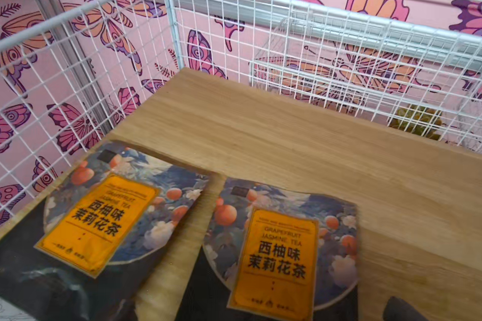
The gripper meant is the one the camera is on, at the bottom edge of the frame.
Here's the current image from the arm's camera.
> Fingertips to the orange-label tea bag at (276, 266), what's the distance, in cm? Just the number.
3.3
